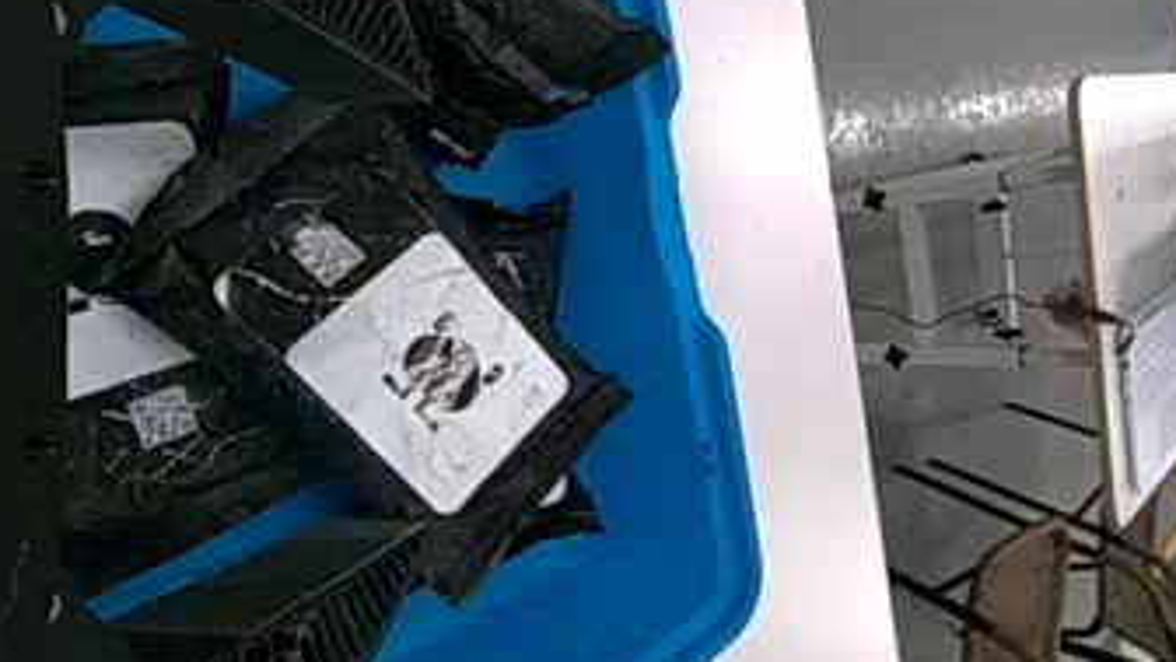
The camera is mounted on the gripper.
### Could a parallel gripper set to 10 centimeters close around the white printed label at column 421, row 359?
Yes

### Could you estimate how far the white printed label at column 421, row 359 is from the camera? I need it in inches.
8.4

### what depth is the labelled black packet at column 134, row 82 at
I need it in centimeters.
20.4

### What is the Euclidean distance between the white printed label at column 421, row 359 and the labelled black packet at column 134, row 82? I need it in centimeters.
10.7

